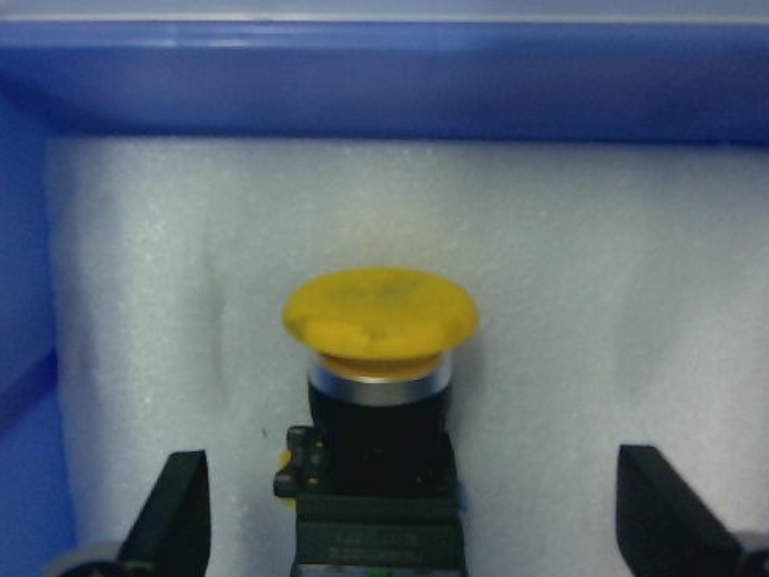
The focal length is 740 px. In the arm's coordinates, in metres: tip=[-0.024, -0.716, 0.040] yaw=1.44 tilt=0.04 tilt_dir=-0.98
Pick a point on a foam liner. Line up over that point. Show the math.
Foam liner: at (637, 275)
Spot straight below the gripper: (408, 472)
Gap right in the image ≈ 0.052 m
Gap up in the image ≈ 0.040 m
Image right, in the arm's axes = (cos(yaw), sin(yaw)) = (cos(1.44), sin(1.44)) = (0.130, 0.991)
Image up, in the arm's axes = (-sin(yaw), cos(yaw)) = (-0.991, 0.130)
Move = gap right × image right + gap up × image up = 0.052 × (0.130, 0.991) + 0.040 × (-0.991, 0.130) = (-0.033, 0.057) m
Target = tip + move = (-0.024, -0.716) + (-0.033, 0.057) = (-0.057, -0.659) m
Length of the move = √((-0.033)² + 0.057²) = 0.066 m
Lined up already (within 0.02 m)? 0.066 ≥ 0.02, so no
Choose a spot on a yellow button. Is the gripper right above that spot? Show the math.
Yellow button: at (363, 315)
Spot straight below the gripper: (408, 472)
Gap right in the image ≈ -0.008 m
Gap up in the image ≈ 0.039 m
Image right, in the arm's axes = (cos(yaw), sin(yaw)) = (cos(1.44), sin(1.44)) = (0.130, 0.991)
Image up, in the arm's axes = (-sin(yaw), cos(yaw)) = (-0.991, 0.130)
Move = gap right × image right + gap up × image up = -0.008 × (0.130, 0.991) + 0.039 × (-0.991, 0.130) = (-0.040, -0.003) m
Target = tip + move = (-0.024, -0.716) + (-0.040, -0.003) = (-0.064, -0.719) m
Length of the move = √((-0.040)² + (-0.003)²) = 0.040 m
Lined up (within 0.02 m)? 0.040 ≥ 0.02, so no
